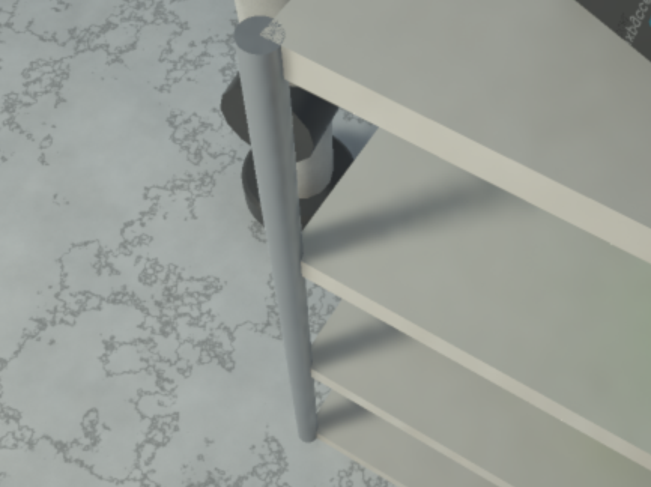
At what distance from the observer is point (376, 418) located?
661 millimetres

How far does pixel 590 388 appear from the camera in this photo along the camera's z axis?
36.3 centimetres

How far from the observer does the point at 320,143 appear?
68.2 cm

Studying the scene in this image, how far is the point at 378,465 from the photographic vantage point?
64.2 centimetres

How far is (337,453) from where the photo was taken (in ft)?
2.178

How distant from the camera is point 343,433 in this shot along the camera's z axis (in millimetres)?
655

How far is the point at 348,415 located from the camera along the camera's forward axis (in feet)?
2.173

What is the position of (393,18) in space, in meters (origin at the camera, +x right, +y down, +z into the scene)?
(0.022, -0.074, 0.272)

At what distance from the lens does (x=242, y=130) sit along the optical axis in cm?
65.4

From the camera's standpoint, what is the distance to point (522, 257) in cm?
39.6
